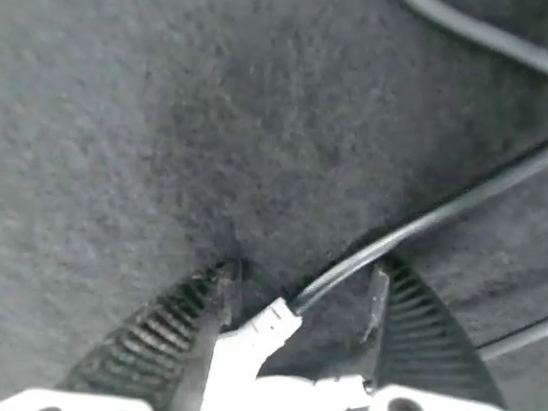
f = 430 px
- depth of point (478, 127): 9.8 centimetres
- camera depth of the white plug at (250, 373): 12.5 centimetres
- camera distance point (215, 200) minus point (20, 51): 2.1 centimetres
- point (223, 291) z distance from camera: 10.8 centimetres
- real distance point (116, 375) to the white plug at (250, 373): 5.1 centimetres
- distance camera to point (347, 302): 12.4 centimetres
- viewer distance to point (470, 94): 9.4 centimetres
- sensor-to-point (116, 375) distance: 8.2 centimetres
